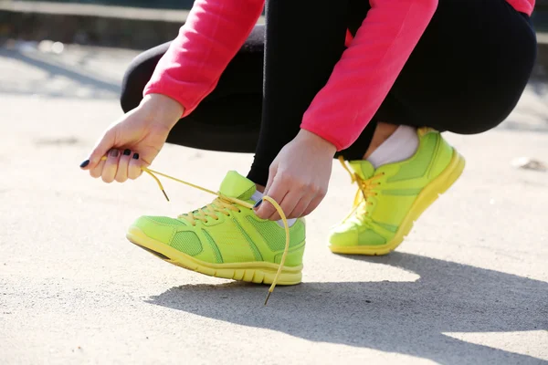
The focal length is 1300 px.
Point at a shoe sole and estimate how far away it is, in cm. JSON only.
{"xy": [217, 268], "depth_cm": 190.9}
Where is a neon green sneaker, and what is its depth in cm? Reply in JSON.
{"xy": [226, 239], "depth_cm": 191.2}
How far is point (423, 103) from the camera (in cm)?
211.5
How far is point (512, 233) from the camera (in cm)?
235.6
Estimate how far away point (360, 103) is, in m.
1.756
